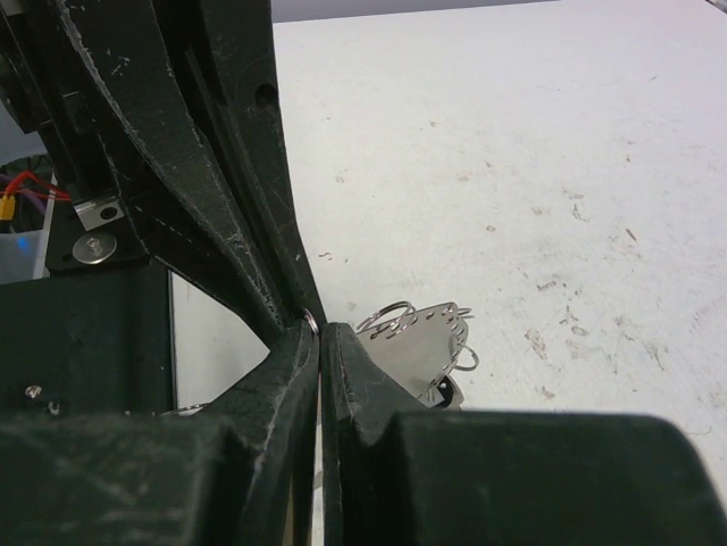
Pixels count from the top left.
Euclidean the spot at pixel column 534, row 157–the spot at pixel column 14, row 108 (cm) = 39.9
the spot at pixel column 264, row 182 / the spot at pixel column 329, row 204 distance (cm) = 24.9
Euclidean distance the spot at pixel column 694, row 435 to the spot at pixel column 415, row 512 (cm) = 33.2
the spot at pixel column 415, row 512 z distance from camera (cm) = 3.2
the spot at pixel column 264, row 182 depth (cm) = 14.4
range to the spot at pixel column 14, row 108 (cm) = 28.3
